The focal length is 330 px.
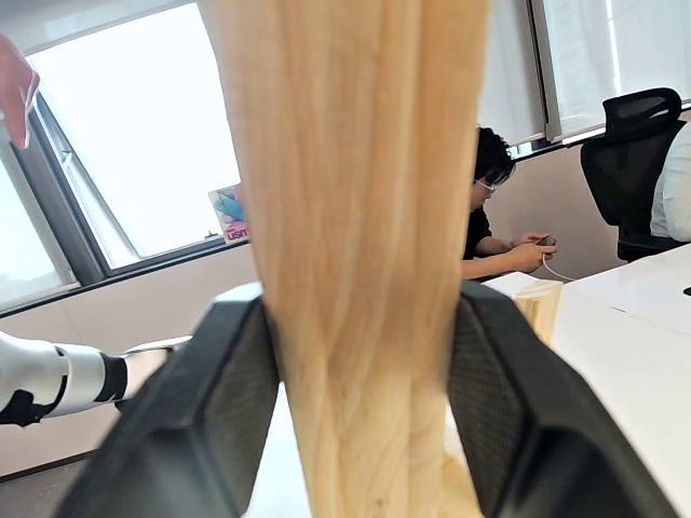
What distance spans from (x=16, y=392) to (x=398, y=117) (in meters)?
0.408

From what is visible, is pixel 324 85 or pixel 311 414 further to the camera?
pixel 311 414

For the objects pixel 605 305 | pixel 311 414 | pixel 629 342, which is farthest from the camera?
pixel 605 305

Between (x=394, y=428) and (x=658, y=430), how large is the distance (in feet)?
1.437

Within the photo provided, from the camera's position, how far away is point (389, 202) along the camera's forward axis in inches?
2.54

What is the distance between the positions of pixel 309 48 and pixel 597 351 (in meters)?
0.607

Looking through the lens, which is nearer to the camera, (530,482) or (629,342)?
(530,482)

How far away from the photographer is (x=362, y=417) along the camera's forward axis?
83 mm

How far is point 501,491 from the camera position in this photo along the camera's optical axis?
0.203 ft

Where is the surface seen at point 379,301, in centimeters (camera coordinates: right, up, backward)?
(0.6, -0.6, -7.1)

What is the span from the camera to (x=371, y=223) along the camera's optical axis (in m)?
0.065

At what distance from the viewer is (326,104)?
5.9 centimetres

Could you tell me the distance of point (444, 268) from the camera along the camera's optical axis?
0.070 metres

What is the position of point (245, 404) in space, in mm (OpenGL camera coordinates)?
(-21, -26, -66)

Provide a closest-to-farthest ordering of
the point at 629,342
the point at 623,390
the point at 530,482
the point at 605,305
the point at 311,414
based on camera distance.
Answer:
the point at 530,482, the point at 311,414, the point at 623,390, the point at 629,342, the point at 605,305

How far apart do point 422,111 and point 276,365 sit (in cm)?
6.4

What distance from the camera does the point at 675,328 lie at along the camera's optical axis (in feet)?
1.633

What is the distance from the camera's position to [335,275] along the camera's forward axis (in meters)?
0.068

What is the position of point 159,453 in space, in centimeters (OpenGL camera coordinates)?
(-3.1, -2.9, -5.2)

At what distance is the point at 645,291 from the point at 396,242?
78.0 cm

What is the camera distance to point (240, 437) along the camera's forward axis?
0.215 ft

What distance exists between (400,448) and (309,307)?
0.047 meters
